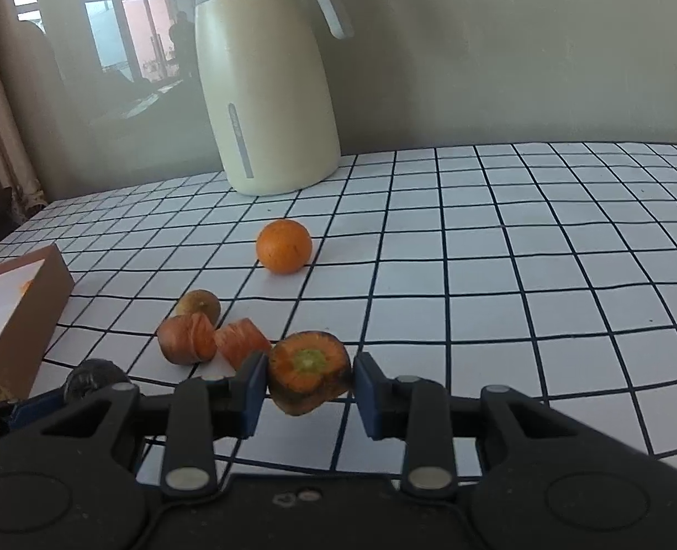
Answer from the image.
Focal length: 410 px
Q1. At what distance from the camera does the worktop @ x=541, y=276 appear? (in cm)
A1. 23.9

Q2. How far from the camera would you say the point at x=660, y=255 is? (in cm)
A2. 22.6

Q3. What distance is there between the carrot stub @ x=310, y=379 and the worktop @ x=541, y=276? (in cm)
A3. 18.0

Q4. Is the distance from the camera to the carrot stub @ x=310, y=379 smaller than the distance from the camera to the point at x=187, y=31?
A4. yep

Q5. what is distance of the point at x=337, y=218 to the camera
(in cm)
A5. 35.3

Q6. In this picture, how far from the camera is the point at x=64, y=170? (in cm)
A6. 61.8

